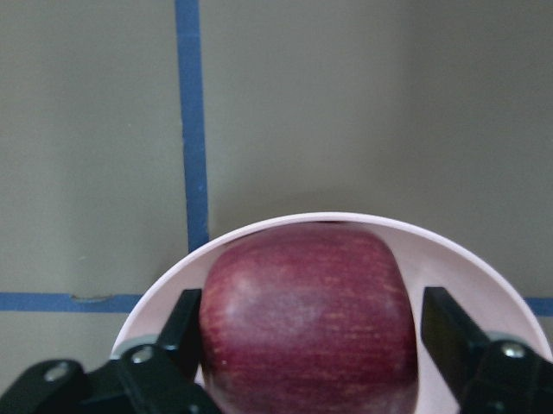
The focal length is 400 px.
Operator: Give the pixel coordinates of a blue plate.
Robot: Not visible
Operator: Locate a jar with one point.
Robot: Can't see any jar
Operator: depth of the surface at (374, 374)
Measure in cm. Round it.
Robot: 11 cm
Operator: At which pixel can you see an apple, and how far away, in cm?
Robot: (307, 327), 12 cm
